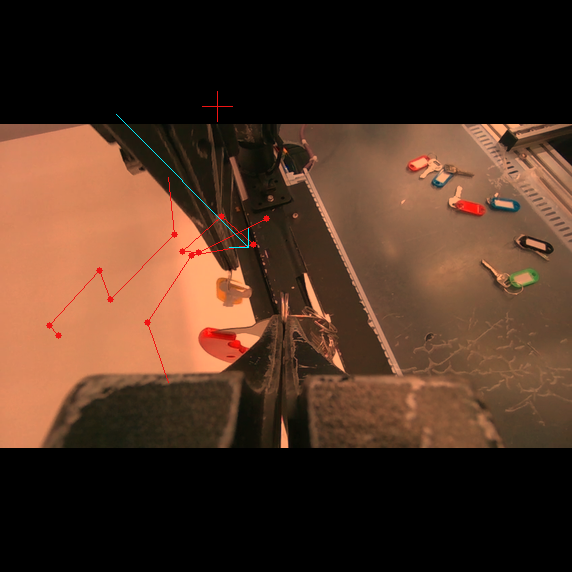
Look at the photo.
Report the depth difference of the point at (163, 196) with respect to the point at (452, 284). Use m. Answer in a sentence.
The point at (163, 196) is farther from the camera than the point at (452, 284) by 0.091m.
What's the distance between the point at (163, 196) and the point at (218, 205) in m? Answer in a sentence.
The vector from the point at (163, 196) to the point at (218, 205) has a length of 0.405m.
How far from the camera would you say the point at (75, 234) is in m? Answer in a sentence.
The point at (75, 234) sits 0.487m from the camera.
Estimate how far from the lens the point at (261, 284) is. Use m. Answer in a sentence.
The point at (261, 284) appears at a camera distance of 0.446m.
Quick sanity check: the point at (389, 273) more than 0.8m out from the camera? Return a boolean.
False
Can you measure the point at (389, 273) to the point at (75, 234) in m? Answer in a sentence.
Going straight from the point at (389, 273) to the point at (75, 234) covers 0.521m.
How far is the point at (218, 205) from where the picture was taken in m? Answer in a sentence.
The point at (218, 205) has a depth from the camera of 0.175m.
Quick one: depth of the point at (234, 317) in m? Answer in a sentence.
The estimated depth of the point at (234, 317) from the camera is 0.418m.
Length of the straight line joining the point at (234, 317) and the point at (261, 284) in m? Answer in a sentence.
The vector from the point at (234, 317) to the point at (261, 284) has a length of 0.067m.
